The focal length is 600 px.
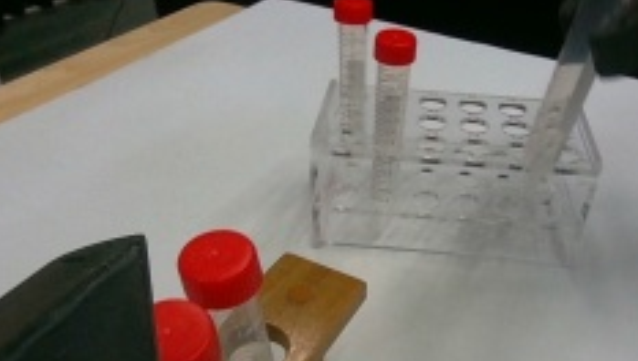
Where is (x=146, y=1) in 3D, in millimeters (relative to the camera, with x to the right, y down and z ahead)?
(-684, -716, 2564)

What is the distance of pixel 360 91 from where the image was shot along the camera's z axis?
0.36 m

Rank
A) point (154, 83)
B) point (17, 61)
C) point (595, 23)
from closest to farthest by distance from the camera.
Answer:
point (595, 23), point (154, 83), point (17, 61)

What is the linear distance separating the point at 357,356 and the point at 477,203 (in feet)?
0.36

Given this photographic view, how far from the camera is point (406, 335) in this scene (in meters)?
0.30

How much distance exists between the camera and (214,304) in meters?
0.15

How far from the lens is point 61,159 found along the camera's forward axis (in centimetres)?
45.0

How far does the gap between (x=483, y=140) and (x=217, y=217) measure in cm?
17.3

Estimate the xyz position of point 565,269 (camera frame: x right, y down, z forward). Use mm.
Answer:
(146, 52, 337)

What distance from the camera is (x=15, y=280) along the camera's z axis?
34.6 centimetres

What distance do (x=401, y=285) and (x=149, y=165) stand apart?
0.21m

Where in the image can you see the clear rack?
(455, 170)

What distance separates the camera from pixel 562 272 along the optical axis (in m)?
0.34

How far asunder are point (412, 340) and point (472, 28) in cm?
99.1

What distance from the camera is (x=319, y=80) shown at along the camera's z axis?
55.0 centimetres

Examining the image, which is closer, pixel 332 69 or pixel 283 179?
pixel 283 179

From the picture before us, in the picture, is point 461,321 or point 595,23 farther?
point 461,321

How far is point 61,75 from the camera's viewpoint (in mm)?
609
